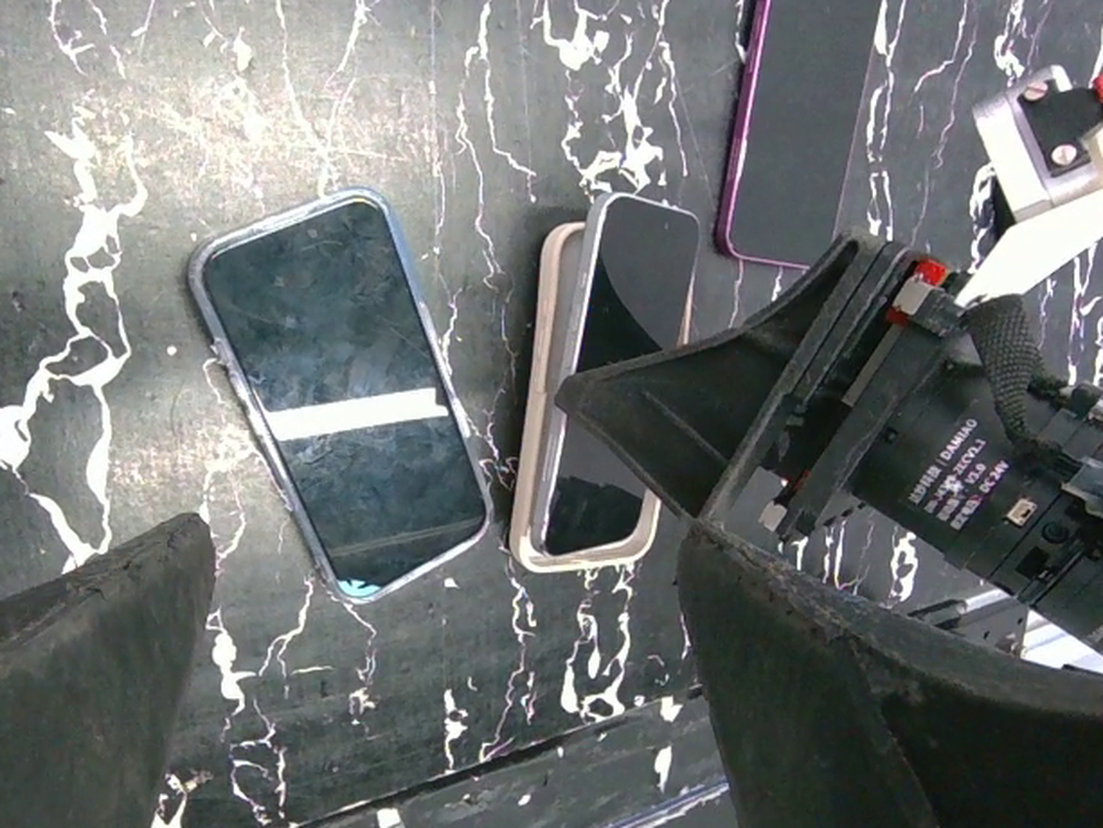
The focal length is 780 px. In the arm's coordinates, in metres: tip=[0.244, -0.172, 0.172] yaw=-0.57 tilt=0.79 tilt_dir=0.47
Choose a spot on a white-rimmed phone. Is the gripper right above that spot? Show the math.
White-rimmed phone: pixel (614, 287)
Where the gripper would land: (261, 408)
Offset right in the picture ≈ 0.145 m
Offset up in the picture ≈ 0.042 m
Picture right, in the arm's axes = (cos(yaw), sin(yaw)) = (cos(-0.57), sin(-0.57)) = (0.842, -0.540)
Picture up, in the arm's axes = (-sin(yaw), cos(yaw)) = (0.540, 0.842)
Move = offset right · picture right + offset up · picture up = 0.145 · (0.842, -0.540) + 0.042 · (0.540, 0.842) = (0.145, -0.043) m
Goal = tip + move = (0.244, -0.172) + (0.145, -0.043) = (0.389, -0.215) m
Length of the move = √(0.145² + (-0.043)²) = 0.151 m
Lined up (within 0.02 m)? 0.151 ≥ 0.02, so no
